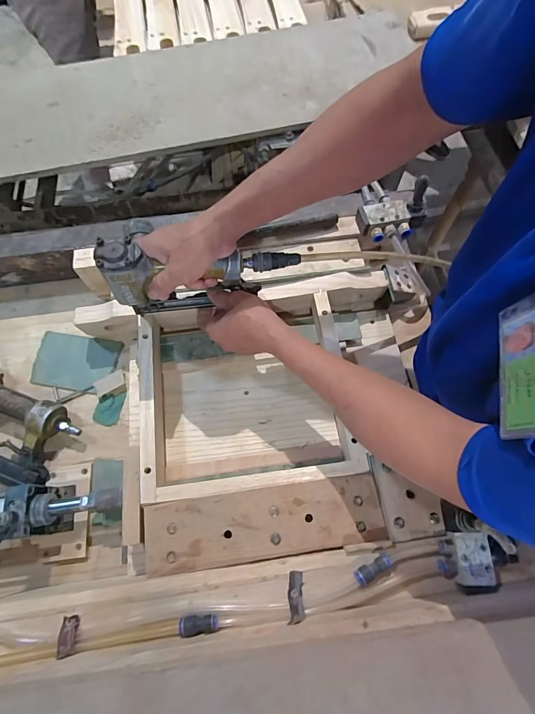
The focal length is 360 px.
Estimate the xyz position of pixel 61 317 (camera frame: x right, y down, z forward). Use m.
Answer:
(-0.361, -0.069, 0.638)

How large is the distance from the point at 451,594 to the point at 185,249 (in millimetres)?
478

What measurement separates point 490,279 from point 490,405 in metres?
0.118

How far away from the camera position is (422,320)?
0.625m

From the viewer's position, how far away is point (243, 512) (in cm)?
44.3

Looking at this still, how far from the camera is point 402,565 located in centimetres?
40.7

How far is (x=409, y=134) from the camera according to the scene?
1.249 feet

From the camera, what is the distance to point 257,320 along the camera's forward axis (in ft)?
1.460

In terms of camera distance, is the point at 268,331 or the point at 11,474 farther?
the point at 11,474

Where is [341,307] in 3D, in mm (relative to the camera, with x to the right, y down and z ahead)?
(128, -86, 631)

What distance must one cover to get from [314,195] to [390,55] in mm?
499

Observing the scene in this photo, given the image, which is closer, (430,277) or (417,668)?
(417,668)

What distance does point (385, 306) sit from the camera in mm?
638

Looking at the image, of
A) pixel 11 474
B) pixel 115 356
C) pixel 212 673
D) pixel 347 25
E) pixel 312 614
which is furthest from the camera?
pixel 347 25

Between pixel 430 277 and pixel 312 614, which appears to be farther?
pixel 430 277

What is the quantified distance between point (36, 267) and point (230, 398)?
15.93 inches

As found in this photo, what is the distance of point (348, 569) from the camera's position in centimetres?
40.8

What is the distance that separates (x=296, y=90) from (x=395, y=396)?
1.991ft

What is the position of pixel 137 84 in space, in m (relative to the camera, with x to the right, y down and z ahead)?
(-0.249, -0.522, 0.696)

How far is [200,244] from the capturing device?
0.405 m

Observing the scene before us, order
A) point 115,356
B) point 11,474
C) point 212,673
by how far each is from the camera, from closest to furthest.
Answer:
point 212,673 → point 11,474 → point 115,356

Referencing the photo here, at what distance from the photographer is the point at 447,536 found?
1.360 ft

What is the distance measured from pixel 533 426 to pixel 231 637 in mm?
336
